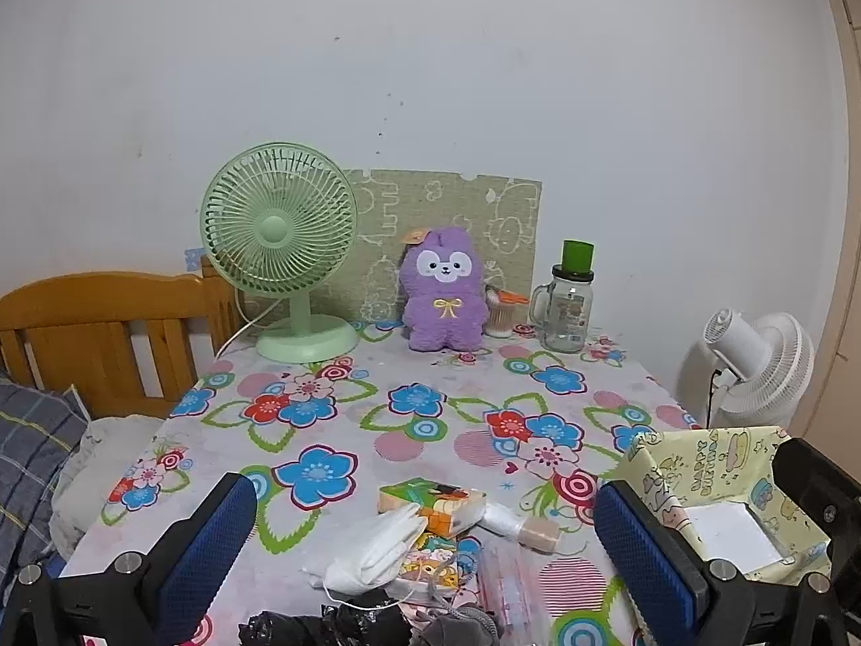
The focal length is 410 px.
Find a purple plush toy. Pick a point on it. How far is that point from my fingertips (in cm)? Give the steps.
Where the fingertips would meet: pixel (422, 466), depth ≈ 13.1 cm
Purple plush toy: pixel (444, 292), depth ≈ 64.4 cm
Forward = object depth - fingertip depth = 64.4 - 13.1 = 51.3 cm
Right of the fingertips ≈ 3.4 cm
Down from the fingertips ≈ -14.3 cm
Distance = √(forward² + right² + down²) = √(51.3² + 3.4² + (-14.3)²) = 53.4 cm
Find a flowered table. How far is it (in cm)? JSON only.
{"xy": [353, 415], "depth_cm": 48.6}
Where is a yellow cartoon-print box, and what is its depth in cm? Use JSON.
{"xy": [704, 468], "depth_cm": 29.6}
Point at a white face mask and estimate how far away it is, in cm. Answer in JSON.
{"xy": [377, 547], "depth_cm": 23.1}
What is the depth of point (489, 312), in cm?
68.6
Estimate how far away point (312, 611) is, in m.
0.246
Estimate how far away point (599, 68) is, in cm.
58.4
